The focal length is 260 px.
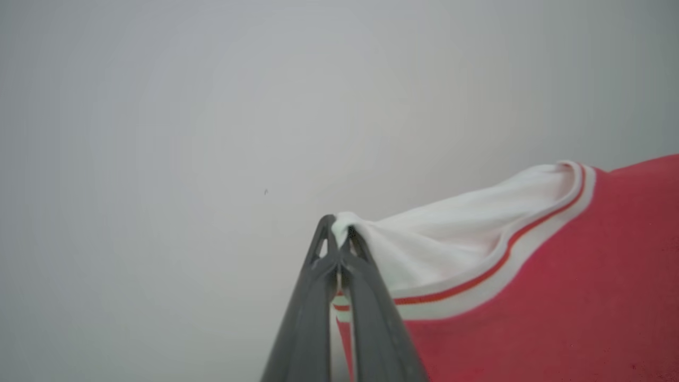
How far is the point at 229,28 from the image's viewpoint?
321 mm

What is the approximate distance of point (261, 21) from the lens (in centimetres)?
32.7

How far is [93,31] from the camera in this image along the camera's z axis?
296 mm

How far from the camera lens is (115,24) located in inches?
11.68

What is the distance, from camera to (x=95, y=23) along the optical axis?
0.295m
